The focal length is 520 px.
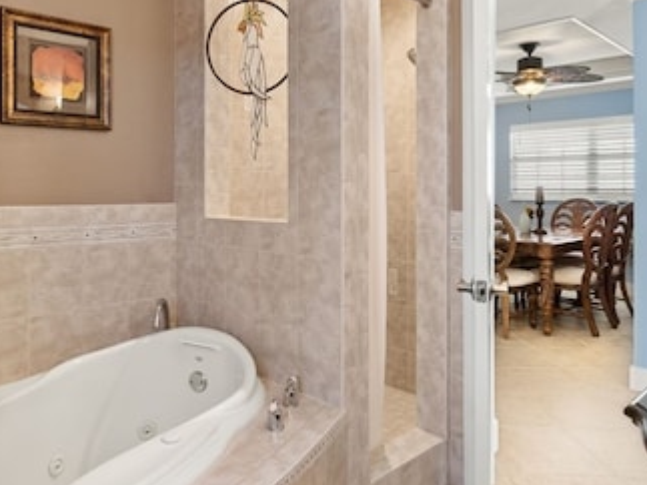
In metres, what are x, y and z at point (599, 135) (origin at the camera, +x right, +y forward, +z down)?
(3.33, 6.62, -1.36)

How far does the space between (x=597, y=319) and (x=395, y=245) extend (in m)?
2.97

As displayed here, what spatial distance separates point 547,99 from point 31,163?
6.68 metres

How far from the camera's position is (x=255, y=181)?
2.77m

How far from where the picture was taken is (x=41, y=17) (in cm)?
192

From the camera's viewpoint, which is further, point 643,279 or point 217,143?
point 643,279

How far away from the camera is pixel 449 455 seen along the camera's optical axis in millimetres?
2348

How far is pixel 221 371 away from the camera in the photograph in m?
2.05

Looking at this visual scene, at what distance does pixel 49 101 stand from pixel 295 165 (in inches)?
42.0

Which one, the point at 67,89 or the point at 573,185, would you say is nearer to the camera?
the point at 67,89

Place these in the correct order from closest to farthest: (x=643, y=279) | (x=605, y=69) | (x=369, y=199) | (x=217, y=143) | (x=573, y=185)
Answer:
(x=369, y=199) → (x=217, y=143) → (x=643, y=279) → (x=605, y=69) → (x=573, y=185)

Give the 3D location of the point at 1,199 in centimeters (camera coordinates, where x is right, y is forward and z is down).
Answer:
(-126, 190, -17)

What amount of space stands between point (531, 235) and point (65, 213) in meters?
4.17

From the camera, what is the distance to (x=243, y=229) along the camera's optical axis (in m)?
2.17

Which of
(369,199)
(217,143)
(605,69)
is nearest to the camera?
(369,199)

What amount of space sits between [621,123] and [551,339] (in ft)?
11.3

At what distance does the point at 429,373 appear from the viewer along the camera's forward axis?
2.34 metres

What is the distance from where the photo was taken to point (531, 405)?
317 centimetres

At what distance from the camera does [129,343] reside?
2.09m

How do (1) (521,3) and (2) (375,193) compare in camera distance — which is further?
(1) (521,3)

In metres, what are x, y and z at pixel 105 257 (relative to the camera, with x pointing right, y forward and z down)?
(-0.97, 2.23, 0.06)

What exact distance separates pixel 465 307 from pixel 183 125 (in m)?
1.50

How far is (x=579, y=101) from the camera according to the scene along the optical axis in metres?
6.81
